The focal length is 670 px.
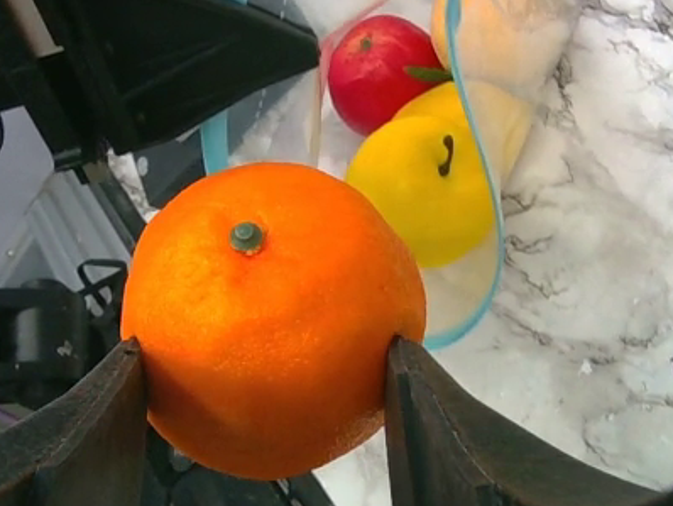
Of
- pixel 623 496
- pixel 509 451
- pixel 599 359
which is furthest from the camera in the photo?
pixel 599 359

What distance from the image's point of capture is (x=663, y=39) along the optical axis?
1.254 ft

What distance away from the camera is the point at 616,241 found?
1.214 feet

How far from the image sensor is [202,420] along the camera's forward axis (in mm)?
130

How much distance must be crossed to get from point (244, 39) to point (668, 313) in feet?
0.837

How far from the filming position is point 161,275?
135 millimetres

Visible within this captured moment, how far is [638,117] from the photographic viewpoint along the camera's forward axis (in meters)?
0.379

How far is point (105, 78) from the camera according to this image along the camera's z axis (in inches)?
8.55

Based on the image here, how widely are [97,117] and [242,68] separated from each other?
0.185 feet

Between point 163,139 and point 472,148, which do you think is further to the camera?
point 472,148

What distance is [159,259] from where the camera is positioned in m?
0.137

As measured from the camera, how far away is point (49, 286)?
0.464 metres

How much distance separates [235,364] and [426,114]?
26.5 centimetres

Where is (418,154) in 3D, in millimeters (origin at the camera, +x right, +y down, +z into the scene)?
(38, -46, 316)

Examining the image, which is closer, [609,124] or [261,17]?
[261,17]

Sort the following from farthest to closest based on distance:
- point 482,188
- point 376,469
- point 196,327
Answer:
1. point 376,469
2. point 482,188
3. point 196,327

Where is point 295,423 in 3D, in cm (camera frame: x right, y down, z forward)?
(-0.8, 3.4, 13.0)

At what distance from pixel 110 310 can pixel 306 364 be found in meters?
0.504

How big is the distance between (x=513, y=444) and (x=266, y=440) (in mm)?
59

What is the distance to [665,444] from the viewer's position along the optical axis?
0.332m

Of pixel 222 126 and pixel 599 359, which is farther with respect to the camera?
pixel 599 359

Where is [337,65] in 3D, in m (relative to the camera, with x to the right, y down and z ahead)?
(0.000, -0.120, 0.426)

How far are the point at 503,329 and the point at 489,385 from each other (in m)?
0.034
